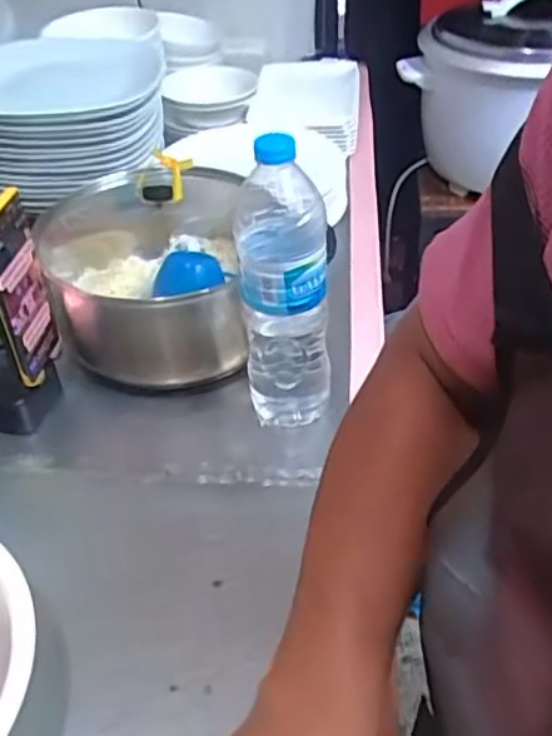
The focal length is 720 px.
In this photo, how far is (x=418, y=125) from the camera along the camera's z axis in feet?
4.11

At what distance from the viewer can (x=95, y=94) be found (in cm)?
105.3

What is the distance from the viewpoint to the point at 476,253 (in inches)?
13.73

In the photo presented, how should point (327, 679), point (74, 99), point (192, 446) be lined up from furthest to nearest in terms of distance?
point (74, 99), point (192, 446), point (327, 679)

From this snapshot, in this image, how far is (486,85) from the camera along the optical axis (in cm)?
111.0

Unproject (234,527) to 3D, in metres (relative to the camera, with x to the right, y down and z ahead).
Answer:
(-0.035, 0.135, 0.612)

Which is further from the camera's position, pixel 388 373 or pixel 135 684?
pixel 135 684

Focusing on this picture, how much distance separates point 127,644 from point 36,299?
0.32m

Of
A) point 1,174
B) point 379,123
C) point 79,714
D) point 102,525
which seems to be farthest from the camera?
point 379,123

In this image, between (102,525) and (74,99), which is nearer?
(102,525)

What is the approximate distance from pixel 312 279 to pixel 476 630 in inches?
13.23

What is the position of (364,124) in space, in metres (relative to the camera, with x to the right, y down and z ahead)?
(0.154, -0.420, 1.245)

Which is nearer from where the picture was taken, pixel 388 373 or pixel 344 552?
pixel 344 552

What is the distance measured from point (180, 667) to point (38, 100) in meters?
0.80

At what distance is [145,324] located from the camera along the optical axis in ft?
2.14

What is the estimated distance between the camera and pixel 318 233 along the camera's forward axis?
1.867ft

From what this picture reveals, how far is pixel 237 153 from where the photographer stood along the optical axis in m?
1.05

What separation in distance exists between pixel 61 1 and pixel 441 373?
4.245ft

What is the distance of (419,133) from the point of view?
4.233 ft

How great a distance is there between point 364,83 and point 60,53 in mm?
546

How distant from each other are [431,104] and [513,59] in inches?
5.70

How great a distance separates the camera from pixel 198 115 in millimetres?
1023

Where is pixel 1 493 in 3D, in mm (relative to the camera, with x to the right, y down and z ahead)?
(-238, 109, 632)
